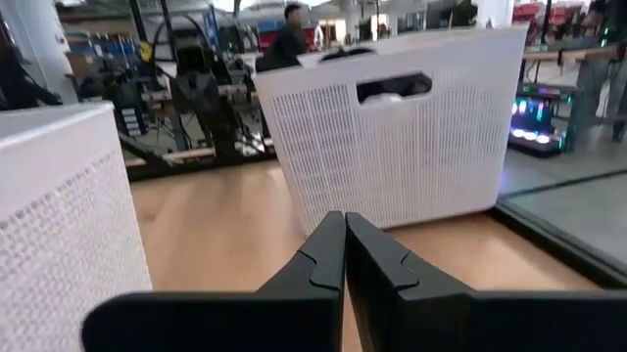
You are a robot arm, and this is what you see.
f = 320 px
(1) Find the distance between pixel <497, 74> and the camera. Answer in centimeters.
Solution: around 32.9 cm
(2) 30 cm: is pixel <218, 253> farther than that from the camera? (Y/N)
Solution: Y
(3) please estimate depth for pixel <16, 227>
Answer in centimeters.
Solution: around 12.6 cm
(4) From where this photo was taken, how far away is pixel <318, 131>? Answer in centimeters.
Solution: around 34.9 cm
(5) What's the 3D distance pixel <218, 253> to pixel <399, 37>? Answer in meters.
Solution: around 0.541 m
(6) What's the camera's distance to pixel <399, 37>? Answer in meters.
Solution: around 0.644 m
